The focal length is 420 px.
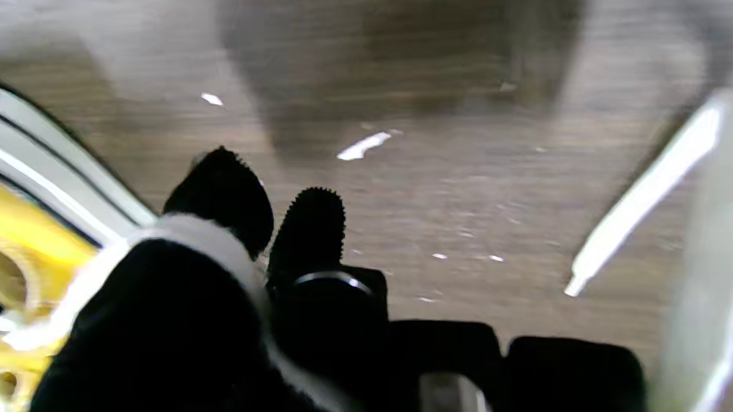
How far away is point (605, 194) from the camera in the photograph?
0.527 feet

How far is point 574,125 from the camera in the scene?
140 millimetres

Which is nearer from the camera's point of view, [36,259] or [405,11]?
[405,11]

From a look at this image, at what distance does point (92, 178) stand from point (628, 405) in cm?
20.0

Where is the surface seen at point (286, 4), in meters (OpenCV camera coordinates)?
(-0.023, -0.057, 0.122)

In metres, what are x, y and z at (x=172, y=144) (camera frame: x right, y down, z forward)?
(-0.081, -0.025, 0.173)

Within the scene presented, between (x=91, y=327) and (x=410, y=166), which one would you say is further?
(x=410, y=166)

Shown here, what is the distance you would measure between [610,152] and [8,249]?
229mm

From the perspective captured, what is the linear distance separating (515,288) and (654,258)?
61 millimetres

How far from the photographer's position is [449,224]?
185mm

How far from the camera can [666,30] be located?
0.373 feet

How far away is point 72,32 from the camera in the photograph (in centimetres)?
13.9

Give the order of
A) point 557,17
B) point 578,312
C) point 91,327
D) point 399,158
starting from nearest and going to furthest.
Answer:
1. point 91,327
2. point 557,17
3. point 399,158
4. point 578,312

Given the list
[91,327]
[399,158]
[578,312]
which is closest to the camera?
[91,327]

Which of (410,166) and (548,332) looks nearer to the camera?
(410,166)

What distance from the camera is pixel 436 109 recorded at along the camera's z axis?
0.465ft

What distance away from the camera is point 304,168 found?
0.172m

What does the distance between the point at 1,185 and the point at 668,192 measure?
242mm

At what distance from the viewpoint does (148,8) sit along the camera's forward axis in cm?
12.8

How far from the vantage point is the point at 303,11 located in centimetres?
12.3

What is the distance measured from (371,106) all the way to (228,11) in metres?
0.052

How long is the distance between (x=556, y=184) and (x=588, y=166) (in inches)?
0.49

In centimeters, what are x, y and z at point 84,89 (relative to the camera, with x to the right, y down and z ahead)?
(-10.7, -4.4, 15.7)
